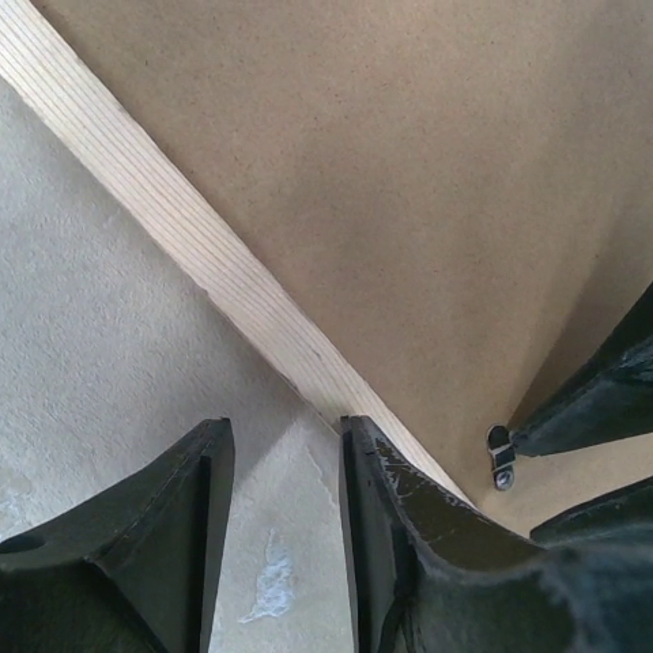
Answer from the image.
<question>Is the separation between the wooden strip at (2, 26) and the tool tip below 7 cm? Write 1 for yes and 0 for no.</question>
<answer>0</answer>
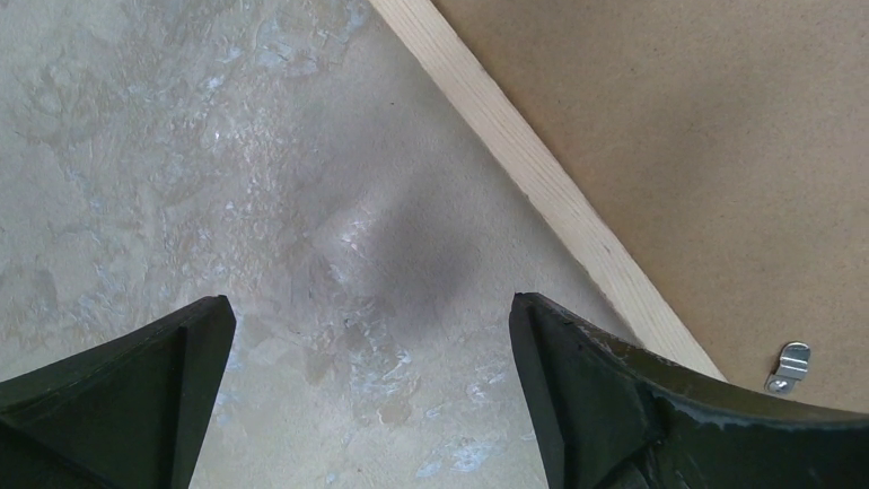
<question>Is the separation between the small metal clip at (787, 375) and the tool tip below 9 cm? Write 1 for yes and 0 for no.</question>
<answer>0</answer>
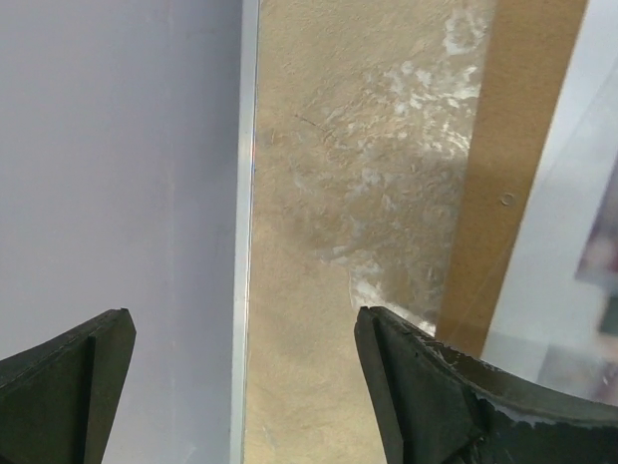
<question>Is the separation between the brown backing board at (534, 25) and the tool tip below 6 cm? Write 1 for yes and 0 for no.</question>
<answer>0</answer>
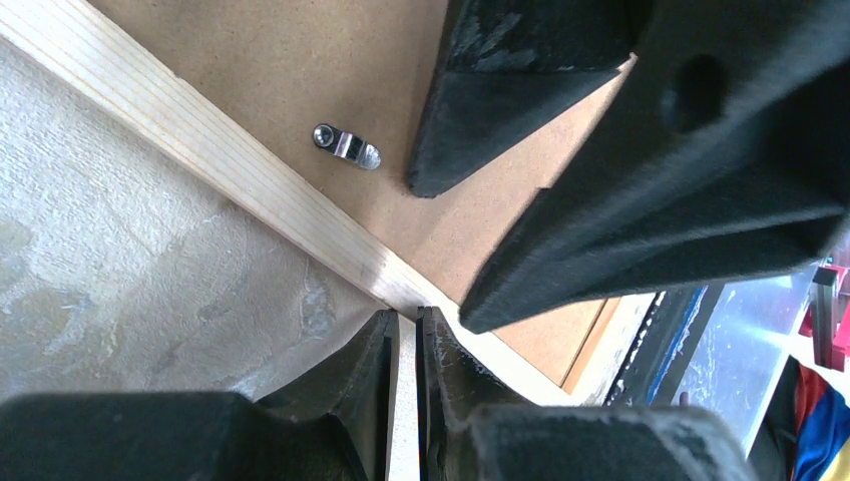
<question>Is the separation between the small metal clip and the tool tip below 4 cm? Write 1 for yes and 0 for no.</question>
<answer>0</answer>
